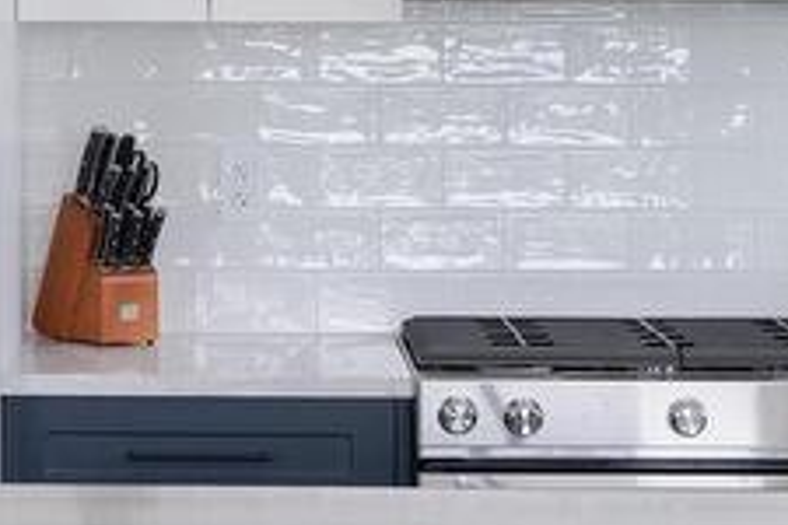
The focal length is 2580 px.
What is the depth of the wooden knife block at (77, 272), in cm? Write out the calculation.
Opposite edges: (74, 194), (74, 344)
Real size ≈ 25.8 cm
Apparent size = 344 − 194 = 150 px
Depth = focal length × real size / apparent size = 2580 × 25.8 / 150 = 443.8 cm
